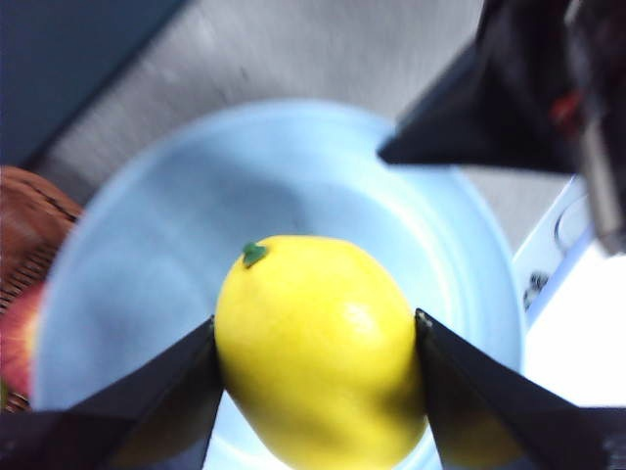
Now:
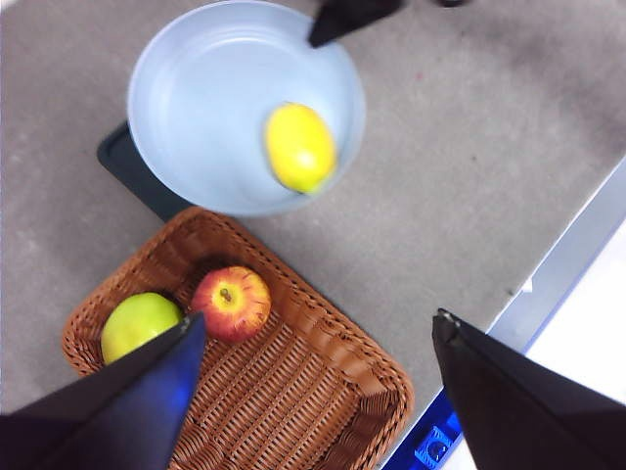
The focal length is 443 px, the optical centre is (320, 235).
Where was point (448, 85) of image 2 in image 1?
out of view
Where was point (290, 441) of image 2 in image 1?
out of view
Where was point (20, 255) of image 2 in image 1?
out of view
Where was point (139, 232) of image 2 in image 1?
out of view
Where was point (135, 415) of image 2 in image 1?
on the gripper
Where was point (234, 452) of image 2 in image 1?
out of view
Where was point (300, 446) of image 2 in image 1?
out of view
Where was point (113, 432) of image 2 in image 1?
on the gripper
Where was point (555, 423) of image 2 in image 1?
on the gripper
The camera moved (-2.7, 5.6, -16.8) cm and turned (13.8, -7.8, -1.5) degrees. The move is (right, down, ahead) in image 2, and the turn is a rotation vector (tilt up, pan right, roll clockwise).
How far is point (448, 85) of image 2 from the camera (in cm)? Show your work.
Same point in image 1: out of view, so can't triangulate
Depth ≈ 57.2 cm
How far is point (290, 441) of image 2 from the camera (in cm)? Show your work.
Same point in image 1: out of view, so can't triangulate
Depth ≈ 42.7 cm
